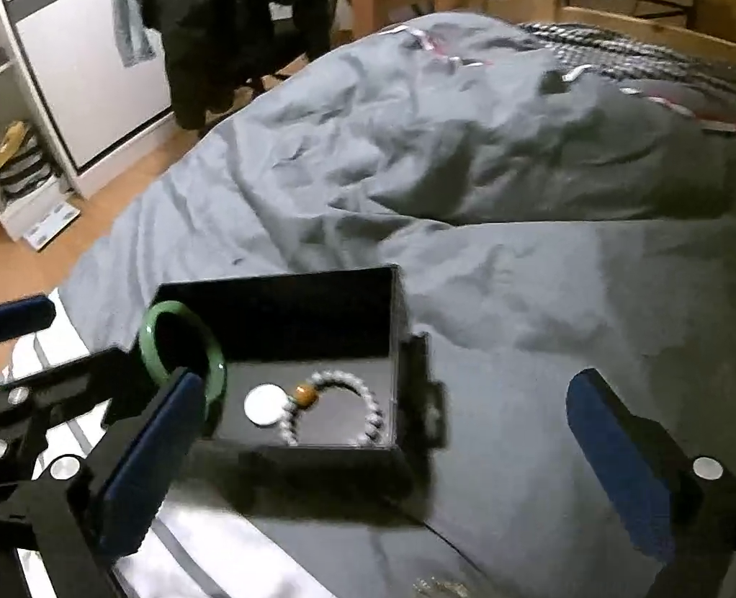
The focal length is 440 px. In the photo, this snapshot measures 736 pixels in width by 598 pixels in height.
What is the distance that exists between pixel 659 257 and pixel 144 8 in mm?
1456

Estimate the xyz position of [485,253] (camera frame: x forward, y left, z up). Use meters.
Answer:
(0.312, -0.084, 0.032)

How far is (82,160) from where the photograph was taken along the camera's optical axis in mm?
1618

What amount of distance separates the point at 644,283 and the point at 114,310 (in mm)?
427

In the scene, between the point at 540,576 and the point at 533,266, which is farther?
the point at 533,266

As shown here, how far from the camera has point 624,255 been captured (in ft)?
0.904

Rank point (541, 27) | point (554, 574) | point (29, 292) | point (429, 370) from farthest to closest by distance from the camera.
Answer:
point (29, 292), point (541, 27), point (429, 370), point (554, 574)

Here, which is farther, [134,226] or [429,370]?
[134,226]

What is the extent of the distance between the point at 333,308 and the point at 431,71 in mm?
248

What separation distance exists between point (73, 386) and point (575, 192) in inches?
12.90

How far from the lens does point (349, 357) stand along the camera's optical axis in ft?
1.008

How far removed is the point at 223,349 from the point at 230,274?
72 millimetres

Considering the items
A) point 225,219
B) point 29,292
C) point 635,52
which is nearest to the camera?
point 225,219

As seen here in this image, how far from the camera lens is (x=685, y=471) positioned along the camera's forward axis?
63 mm

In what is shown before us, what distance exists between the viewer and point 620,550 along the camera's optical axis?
0.181m

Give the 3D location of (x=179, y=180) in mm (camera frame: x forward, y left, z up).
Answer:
(446, 208, 125)

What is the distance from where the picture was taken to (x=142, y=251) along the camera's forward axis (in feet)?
1.286

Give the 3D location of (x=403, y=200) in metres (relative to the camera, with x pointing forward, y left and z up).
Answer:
(0.351, -0.028, 0.079)

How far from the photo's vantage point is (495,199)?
324 mm

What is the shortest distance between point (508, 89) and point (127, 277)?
0.373 meters

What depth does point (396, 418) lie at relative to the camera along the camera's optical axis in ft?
0.659

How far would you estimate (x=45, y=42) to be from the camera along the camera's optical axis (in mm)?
1224

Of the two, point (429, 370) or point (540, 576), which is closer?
point (540, 576)
